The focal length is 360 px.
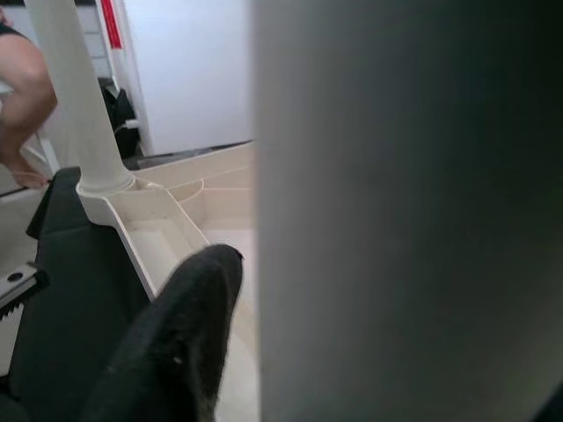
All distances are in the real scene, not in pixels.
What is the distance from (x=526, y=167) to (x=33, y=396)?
0.276 m

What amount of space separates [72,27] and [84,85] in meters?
0.045

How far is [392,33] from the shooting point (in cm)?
6.8

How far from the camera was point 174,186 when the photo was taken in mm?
365

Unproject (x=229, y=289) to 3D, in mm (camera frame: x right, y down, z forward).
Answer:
(-12, 19, 82)

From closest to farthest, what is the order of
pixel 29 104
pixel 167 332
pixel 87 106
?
pixel 167 332 < pixel 87 106 < pixel 29 104

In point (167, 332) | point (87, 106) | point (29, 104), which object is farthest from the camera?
point (29, 104)

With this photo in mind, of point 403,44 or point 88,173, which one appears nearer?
point 403,44

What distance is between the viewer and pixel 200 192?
1.180 feet

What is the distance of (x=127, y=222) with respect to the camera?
33.5cm

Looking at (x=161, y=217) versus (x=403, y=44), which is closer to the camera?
(x=403, y=44)

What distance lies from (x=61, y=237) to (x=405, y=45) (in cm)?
37.1

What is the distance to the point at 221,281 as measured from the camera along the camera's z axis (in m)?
0.080

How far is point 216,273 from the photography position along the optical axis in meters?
0.081

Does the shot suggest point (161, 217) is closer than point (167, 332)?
No

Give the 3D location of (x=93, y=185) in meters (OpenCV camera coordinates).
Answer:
(-0.180, -0.020, 0.340)

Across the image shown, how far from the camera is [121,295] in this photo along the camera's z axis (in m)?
0.280

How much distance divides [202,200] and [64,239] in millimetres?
137

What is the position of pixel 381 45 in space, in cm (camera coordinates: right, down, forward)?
(2.0, -3.2, 7.0)

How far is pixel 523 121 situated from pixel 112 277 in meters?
0.308

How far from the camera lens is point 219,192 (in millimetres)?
362

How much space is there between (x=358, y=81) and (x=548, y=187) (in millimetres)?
43

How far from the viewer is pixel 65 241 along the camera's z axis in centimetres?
33.9
